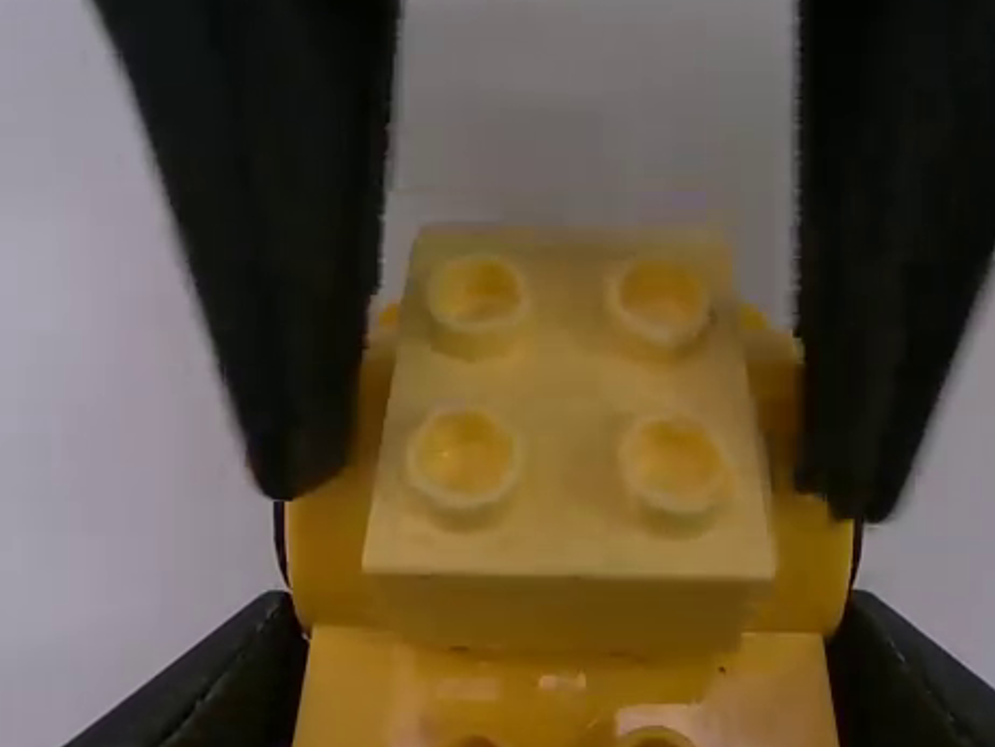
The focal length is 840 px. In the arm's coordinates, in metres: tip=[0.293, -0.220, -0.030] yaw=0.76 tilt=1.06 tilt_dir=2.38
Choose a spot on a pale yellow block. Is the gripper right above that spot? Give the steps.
Pale yellow block: at (576, 377)
Where the gripper would land: (556, 642)
Gap right in the image ≈ 0.005 m
Gap up in the image ≈ 0.014 m
Image right, in the arm's axes = (cos(yaw), sin(yaw)) = (cos(0.76), sin(0.76)) = (0.725, 0.689)
Image up, in the arm's axes = (-sin(yaw), cos(yaw)) = (-0.689, 0.725)
Move = gap right × image right + gap up × image up = 0.005 × (0.725, 0.689) + 0.014 × (-0.689, 0.725) = (-0.006, 0.014) m
New position = tip + move = (0.293, -0.220) + (-0.006, 0.014) = (0.287, -0.206) m
Length of the move = √((-0.006)² + 0.014²) = 0.015 m
Lined up (within 0.02 m)? 0.015 < 0.02, so yes
